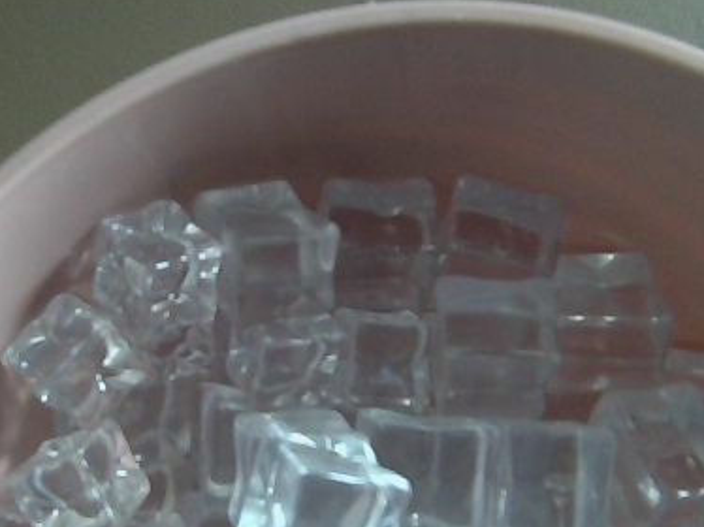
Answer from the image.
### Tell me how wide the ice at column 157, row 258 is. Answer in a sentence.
Side to side, the width of the ice at column 157, row 258 is about 2.3 cm.

